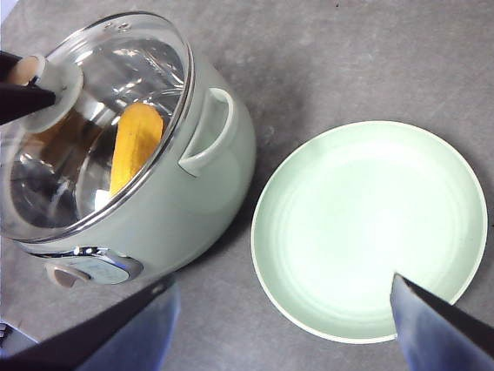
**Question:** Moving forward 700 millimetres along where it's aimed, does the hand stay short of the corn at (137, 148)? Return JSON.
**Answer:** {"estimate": false}

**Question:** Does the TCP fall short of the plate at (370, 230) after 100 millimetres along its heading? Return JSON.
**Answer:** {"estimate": true}

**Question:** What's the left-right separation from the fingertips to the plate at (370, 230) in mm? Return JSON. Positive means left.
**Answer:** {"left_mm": -77}

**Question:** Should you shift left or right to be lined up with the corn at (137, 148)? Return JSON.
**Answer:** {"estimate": "left"}

